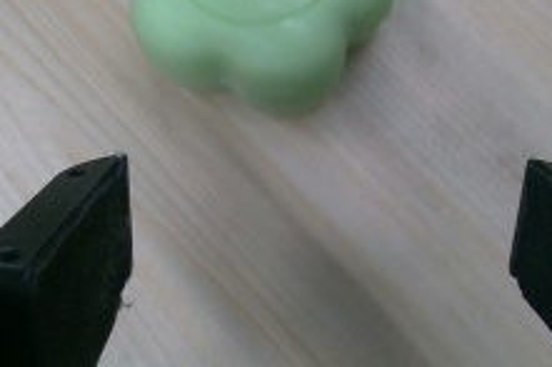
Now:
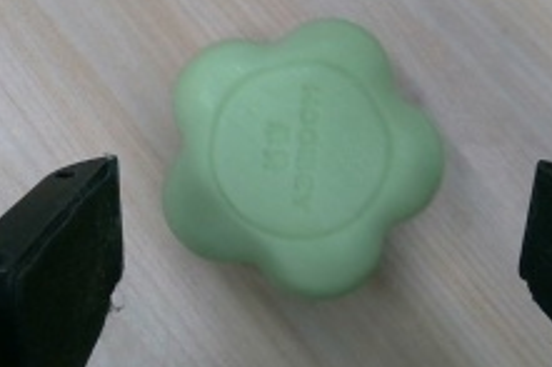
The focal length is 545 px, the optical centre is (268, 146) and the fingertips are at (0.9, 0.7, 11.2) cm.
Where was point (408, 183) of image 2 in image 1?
out of view
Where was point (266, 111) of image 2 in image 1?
out of view
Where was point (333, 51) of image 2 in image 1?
out of view
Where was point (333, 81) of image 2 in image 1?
out of view
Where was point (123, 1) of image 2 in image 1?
out of view
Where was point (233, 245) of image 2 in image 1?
[199, 42]
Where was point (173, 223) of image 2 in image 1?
[143, 42]
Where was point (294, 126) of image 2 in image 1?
out of view
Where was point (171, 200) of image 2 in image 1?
[139, 18]
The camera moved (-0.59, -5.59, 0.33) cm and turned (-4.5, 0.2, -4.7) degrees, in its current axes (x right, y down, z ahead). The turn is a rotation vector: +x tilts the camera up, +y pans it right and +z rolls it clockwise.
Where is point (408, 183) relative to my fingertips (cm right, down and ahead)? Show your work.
In image 1: out of view, so can't triangulate
Depth ≈ 11.7 cm
Right of the camera = (x - centre x) * depth / focal length = (408 - 268) * 11.7 / 545 = 3.0 cm
Down from the camera = (y - centre y) * depth / focal length = (183 - 146) * 11.7 / 545 = 0.8 cm
Offset = (right, down, depth) - fingertips = (3.0, 0.8, 11.7) - (0.9, 0.7, 11.2) = (2.1, 0.1, 0.5) cm
Between the fingers? maybe
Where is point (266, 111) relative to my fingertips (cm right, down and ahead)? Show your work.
In image 1: out of view, so can't triangulate
Depth ≈ 11.7 cm
Right of the camera = (x - centre x) * depth / focal length = (266 - 268) * 11.7 / 545 = 0.0 cm
Down from the camera = (y - centre y) * depth / focal length = (111 - 146) * 11.7 / 545 = -0.8 cm
Offset = (right, down, depth) - fingertips = (0.0, -0.8, 11.7) - (0.9, 0.7, 11.2) = (-0.9, -1.5, 0.5) cm
Between the fingers? maybe
